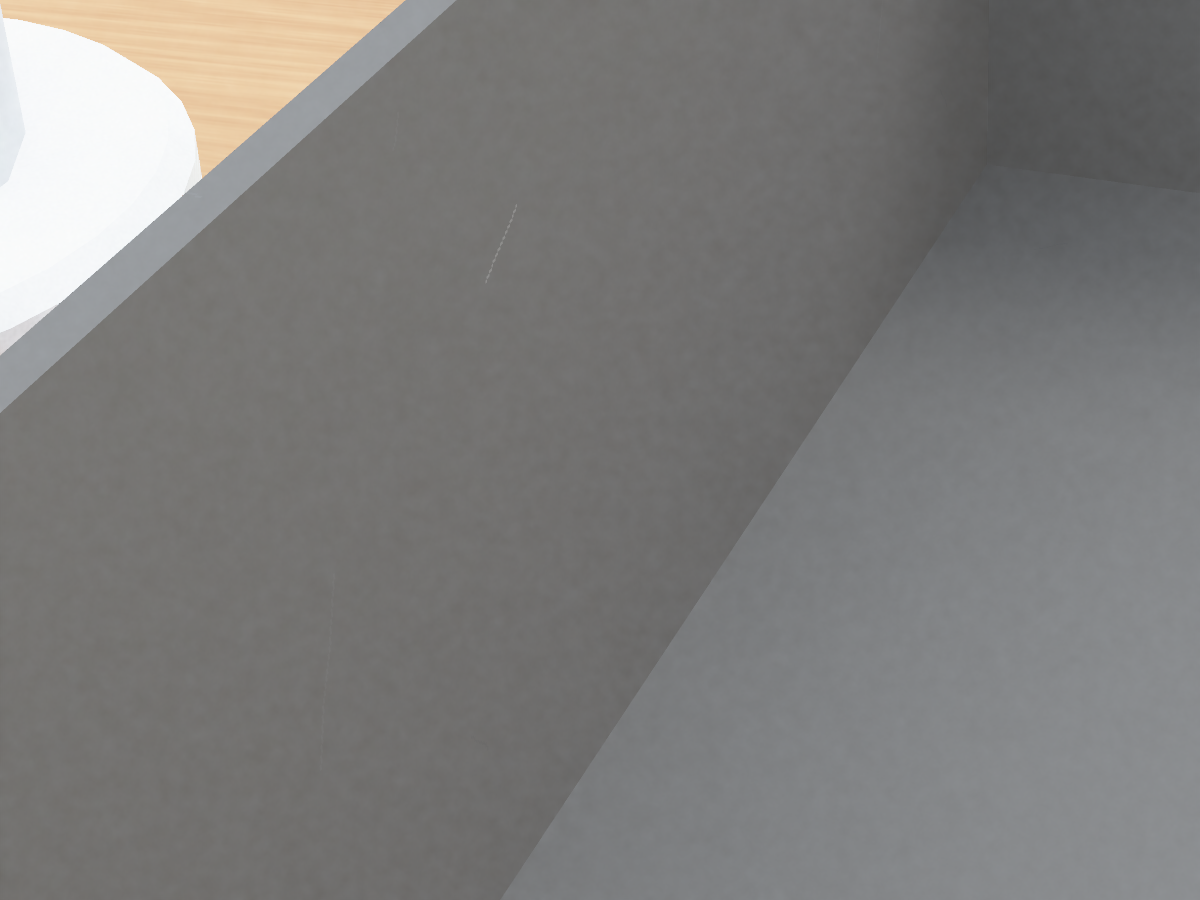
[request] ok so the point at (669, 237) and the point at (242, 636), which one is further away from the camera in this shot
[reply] the point at (669, 237)
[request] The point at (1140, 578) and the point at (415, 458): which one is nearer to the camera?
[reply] the point at (415, 458)
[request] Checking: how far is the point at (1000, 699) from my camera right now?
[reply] 37.1 cm
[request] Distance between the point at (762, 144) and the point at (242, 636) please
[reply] 14.4 cm
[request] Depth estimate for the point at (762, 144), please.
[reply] 38.6 cm
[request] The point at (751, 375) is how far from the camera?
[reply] 39.9 cm
